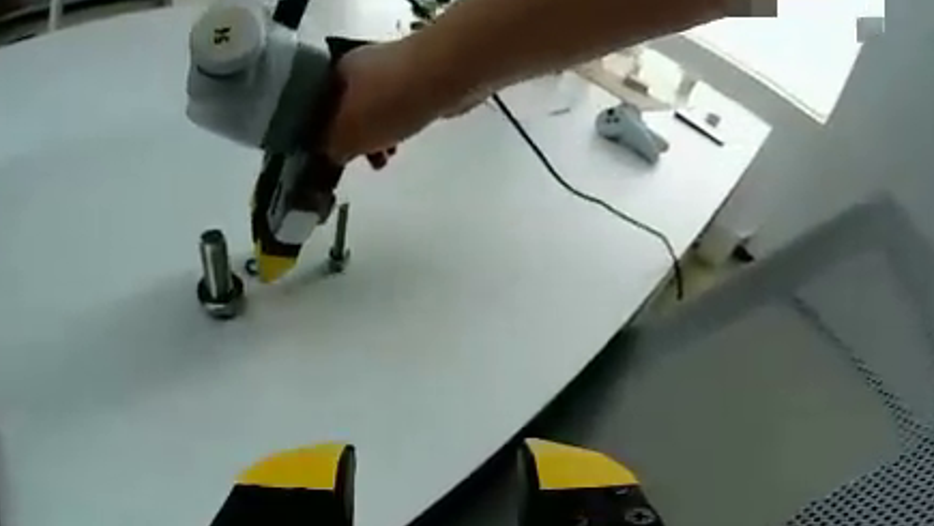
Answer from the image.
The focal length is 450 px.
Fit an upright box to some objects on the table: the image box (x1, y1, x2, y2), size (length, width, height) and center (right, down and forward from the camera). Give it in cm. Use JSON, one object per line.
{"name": "large metal bolt", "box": [198, 230, 245, 320], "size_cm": [3.4, 2.1, 6.5], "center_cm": [-17.4, 1.4, 28.4]}

